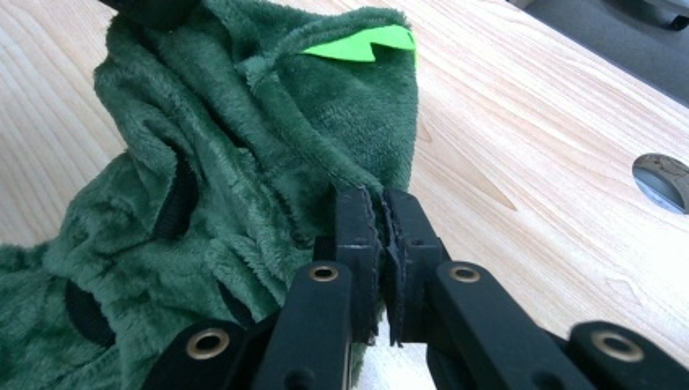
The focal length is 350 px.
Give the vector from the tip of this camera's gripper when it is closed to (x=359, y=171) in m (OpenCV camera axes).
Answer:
(-0.004, -0.013, -0.015)

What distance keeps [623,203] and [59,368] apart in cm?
32.6

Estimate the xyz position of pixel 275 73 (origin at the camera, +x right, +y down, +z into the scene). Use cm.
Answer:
(-2.1, -3.6, 10.6)

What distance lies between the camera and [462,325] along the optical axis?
0.057m

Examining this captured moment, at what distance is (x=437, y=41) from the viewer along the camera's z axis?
30.1cm

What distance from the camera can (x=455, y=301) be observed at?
0.061 metres

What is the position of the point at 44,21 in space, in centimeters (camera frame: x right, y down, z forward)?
(-23.9, -13.8, 28.1)

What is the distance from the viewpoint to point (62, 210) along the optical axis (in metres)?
0.206

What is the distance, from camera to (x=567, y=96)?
0.914ft

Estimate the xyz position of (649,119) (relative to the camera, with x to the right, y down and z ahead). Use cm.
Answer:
(23.7, -5.8, 27.2)

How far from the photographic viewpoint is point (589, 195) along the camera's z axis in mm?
235

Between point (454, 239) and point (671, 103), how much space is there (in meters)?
0.232

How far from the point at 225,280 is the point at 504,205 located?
0.182 meters

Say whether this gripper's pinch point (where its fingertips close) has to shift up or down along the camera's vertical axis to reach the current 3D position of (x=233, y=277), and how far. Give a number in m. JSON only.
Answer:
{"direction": "down", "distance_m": 0.020}

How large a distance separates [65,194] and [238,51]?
16.5 cm

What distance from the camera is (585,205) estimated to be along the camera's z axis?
0.231 meters

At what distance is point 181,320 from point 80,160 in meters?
0.151

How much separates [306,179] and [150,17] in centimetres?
8.6

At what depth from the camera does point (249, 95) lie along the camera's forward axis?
122 millimetres

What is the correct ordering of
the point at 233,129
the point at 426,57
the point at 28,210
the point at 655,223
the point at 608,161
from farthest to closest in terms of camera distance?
1. the point at 426,57
2. the point at 608,161
3. the point at 655,223
4. the point at 28,210
5. the point at 233,129

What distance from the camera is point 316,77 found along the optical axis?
10.1 centimetres

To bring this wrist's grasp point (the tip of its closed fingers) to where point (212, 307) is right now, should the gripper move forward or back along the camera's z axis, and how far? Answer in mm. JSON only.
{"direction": "forward", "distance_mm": 21}

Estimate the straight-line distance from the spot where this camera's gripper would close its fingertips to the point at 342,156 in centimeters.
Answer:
2.5

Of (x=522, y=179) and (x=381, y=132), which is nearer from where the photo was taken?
(x=381, y=132)

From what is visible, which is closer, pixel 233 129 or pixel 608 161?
pixel 233 129

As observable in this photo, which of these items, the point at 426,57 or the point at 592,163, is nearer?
the point at 592,163

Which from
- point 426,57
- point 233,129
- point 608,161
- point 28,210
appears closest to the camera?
point 233,129
